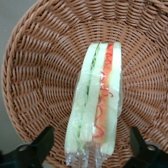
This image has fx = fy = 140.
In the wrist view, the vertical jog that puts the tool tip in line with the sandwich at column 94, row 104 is 35 mm up.
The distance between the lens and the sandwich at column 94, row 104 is 145 mm.
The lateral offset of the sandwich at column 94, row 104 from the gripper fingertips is 3 mm right.
